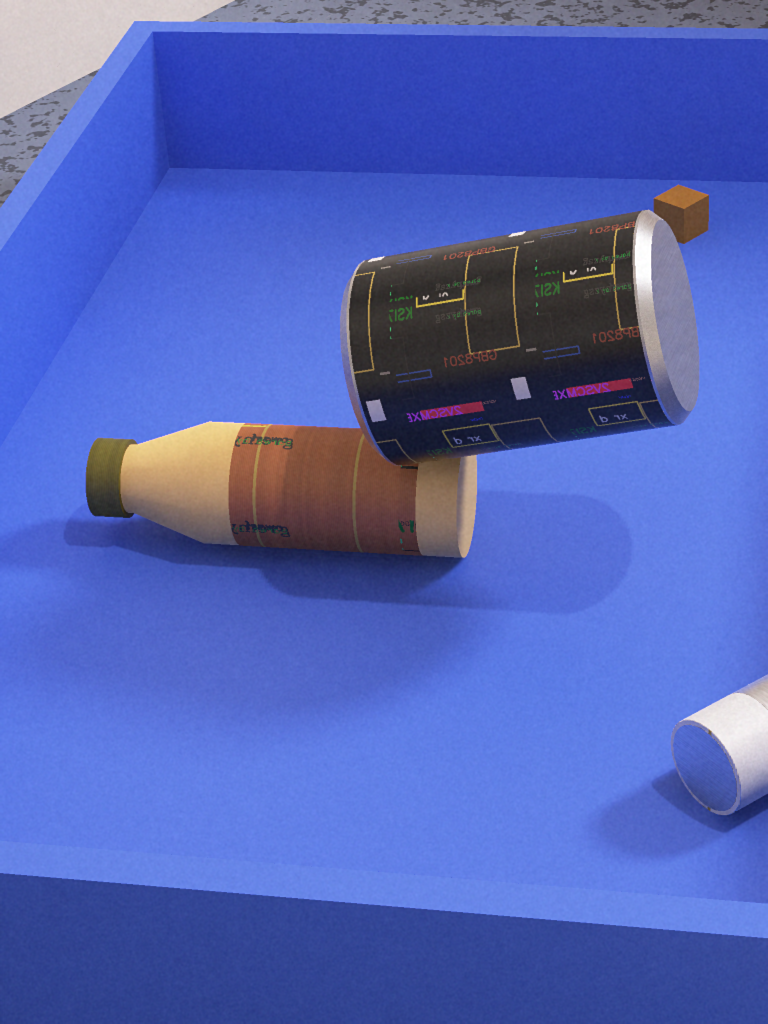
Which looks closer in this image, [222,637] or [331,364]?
[222,637]

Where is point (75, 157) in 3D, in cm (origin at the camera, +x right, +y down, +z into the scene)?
(-13.5, -15.6, 104.5)

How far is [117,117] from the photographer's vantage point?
1.100 metres

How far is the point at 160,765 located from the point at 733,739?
0.629 ft

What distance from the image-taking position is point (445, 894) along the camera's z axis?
627mm

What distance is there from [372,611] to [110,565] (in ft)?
0.348

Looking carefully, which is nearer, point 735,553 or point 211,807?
point 211,807

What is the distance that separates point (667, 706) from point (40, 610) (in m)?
0.234

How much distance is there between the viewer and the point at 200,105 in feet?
3.818

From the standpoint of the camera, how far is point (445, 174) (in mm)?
1159

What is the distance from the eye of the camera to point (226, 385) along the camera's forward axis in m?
1.002

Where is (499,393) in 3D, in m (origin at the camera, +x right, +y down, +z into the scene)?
(0.039, -0.040, 0.799)

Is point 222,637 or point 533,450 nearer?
point 222,637

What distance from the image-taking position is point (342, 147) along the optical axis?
3.811 ft

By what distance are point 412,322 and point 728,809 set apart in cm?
19.4

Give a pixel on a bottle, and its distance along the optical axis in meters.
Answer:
(286,490), 0.866 meters

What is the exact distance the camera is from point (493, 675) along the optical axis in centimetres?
82.3

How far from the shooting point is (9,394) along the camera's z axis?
0.979 meters
